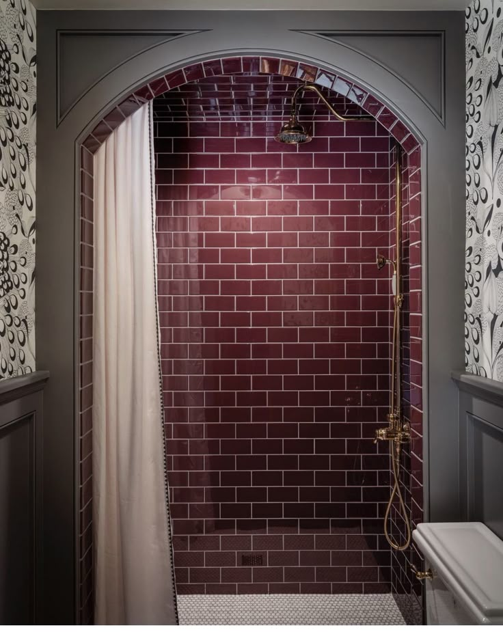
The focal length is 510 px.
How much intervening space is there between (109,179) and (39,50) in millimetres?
527

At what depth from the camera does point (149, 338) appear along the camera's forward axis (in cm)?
212

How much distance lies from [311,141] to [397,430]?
1570 mm

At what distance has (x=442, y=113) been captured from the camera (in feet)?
6.44

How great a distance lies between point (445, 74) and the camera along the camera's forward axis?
1959 mm

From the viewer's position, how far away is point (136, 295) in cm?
214

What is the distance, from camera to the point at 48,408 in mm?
1930

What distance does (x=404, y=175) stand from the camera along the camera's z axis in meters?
2.39

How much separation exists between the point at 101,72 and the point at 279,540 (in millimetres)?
2423

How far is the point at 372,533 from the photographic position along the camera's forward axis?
8.97 ft

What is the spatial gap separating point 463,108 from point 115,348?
168 centimetres

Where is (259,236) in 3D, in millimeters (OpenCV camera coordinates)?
(43, -435, 2752)

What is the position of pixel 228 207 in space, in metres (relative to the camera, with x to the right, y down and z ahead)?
(-0.12, -0.59, 2.75)

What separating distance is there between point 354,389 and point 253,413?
1.84 feet

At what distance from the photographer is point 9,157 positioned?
1741mm

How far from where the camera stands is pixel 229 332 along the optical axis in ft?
9.06

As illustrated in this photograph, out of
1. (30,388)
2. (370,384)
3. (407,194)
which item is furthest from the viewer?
(370,384)

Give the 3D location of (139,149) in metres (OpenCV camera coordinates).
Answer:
(-0.48, -0.71, 2.15)

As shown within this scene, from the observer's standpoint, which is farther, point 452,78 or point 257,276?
point 257,276

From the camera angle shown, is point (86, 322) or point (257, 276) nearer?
point (86, 322)

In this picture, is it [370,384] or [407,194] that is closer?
[407,194]

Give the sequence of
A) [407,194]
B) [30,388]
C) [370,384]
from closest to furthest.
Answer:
[30,388]
[407,194]
[370,384]

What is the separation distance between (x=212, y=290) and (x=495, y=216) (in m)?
1.48
